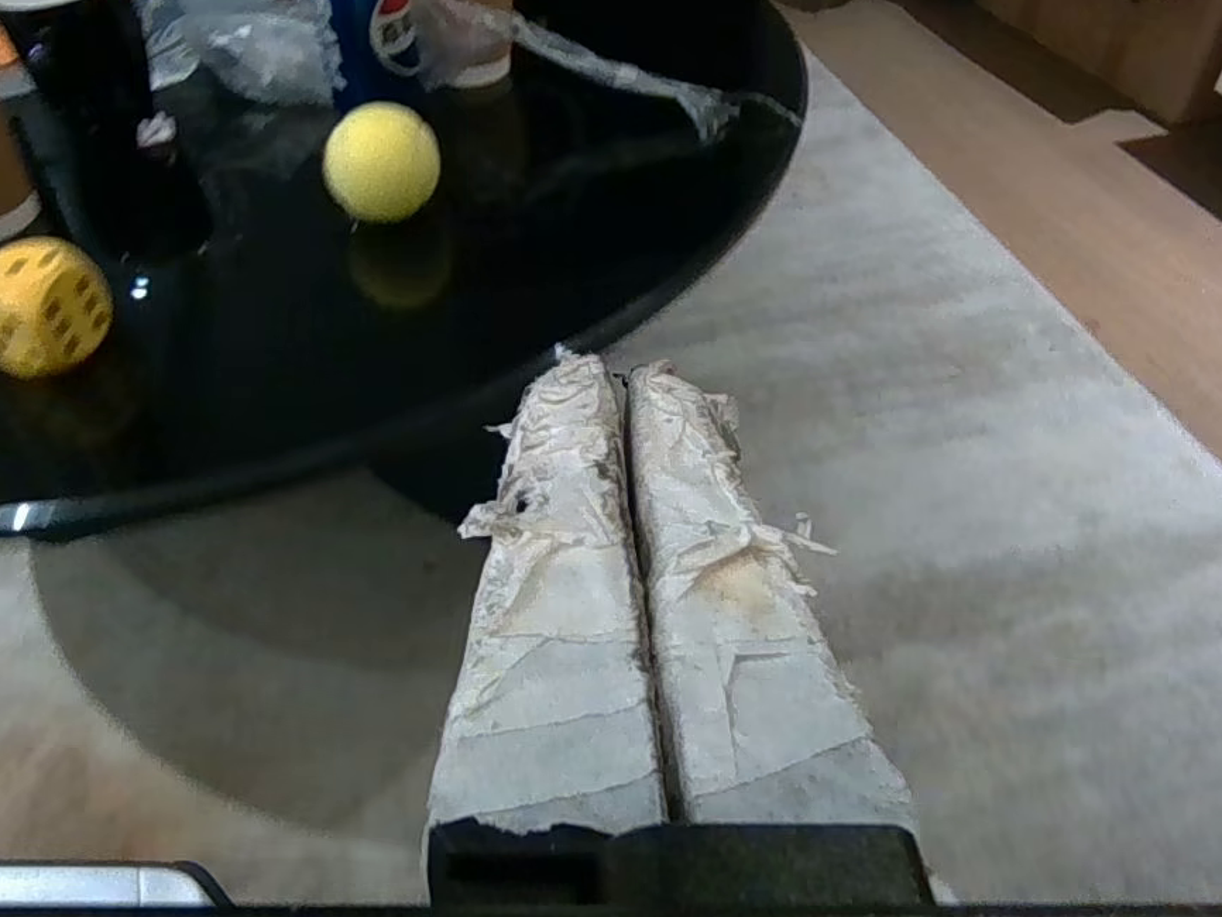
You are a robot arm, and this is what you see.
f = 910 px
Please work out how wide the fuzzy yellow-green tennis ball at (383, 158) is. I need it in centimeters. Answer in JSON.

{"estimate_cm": 6.6}

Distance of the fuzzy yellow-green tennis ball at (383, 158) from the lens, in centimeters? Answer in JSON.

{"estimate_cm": 51.0}

